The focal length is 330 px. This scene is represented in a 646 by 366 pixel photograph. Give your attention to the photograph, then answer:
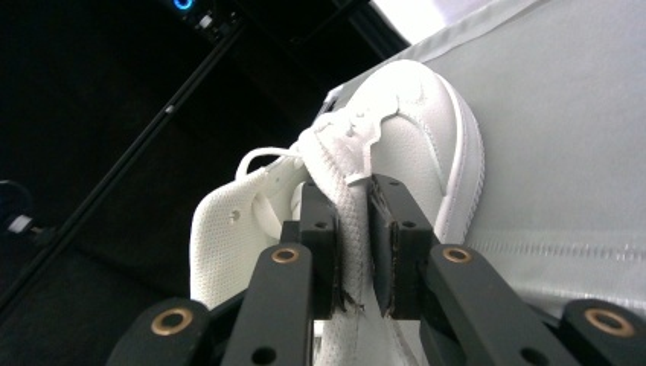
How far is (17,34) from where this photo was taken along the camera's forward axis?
2.987 ft

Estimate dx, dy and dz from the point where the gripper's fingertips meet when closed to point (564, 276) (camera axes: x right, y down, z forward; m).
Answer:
(0.088, 0.031, 0.019)

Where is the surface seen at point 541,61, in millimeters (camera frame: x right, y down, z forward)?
(142, -78, 213)

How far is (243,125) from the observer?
4.218 feet

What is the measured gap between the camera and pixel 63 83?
97.1cm

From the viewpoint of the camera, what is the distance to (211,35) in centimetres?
122.0

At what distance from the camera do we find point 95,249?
1024 millimetres

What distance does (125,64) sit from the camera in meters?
1.066

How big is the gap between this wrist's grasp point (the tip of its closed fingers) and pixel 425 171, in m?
0.061

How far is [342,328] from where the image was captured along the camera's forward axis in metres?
0.086

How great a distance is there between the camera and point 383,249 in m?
0.082

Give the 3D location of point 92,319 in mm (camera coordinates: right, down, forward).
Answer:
(-714, 424, 1018)

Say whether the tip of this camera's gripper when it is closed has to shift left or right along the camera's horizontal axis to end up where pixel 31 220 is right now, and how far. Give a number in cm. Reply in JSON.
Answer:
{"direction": "left", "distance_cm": 81.0}

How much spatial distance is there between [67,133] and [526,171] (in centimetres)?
119.0

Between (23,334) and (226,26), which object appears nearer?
(23,334)

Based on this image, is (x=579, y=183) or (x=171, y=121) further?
(x=171, y=121)

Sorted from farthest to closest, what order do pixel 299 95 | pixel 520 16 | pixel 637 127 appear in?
pixel 299 95 → pixel 520 16 → pixel 637 127

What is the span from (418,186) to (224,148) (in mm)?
1175

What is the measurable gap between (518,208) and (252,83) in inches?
49.39

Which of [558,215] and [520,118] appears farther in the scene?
[520,118]

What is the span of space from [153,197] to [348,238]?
1176 mm

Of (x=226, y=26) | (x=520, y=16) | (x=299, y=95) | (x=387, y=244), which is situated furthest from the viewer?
(x=299, y=95)

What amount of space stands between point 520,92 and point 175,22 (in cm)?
124.5

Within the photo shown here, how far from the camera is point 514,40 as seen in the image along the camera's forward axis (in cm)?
24.7

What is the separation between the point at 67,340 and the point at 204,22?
3.720 ft

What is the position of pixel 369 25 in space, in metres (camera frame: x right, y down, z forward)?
(0.191, -0.639, 1.341)

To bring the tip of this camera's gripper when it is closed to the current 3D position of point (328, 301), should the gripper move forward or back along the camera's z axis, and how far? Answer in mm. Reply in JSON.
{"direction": "back", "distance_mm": 32}
